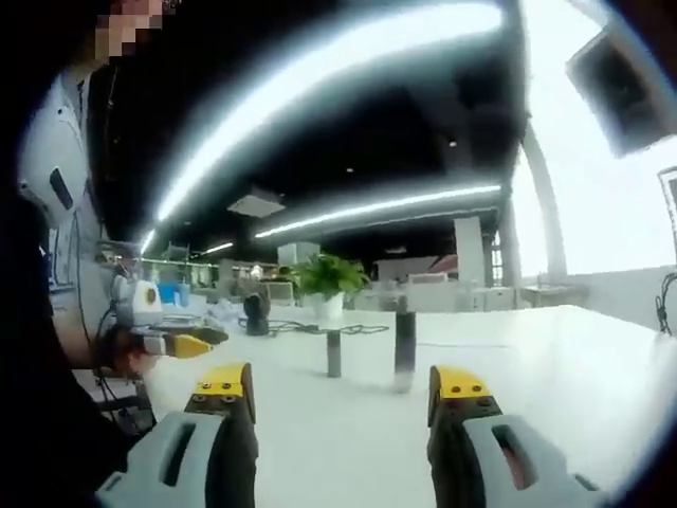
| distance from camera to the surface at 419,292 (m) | 1.42 |
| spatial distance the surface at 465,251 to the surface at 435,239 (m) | 0.83 |
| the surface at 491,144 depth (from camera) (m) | 2.33 |
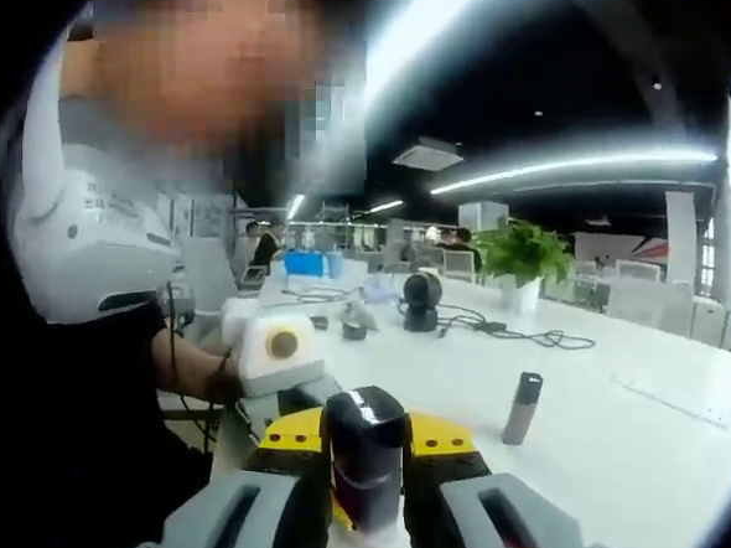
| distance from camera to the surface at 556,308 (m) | 0.85 |
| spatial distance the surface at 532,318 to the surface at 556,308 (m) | 0.27 |
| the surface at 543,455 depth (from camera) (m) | 0.17 |
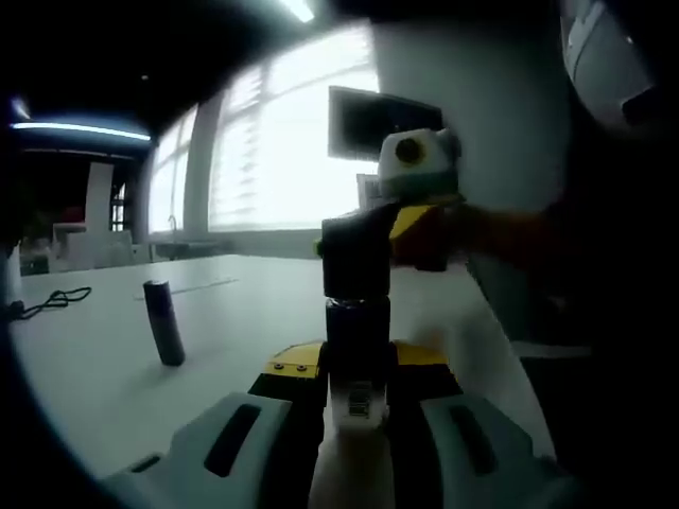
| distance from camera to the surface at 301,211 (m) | 1.50 |
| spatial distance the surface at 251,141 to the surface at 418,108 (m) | 1.42 |
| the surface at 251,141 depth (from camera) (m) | 1.69 |
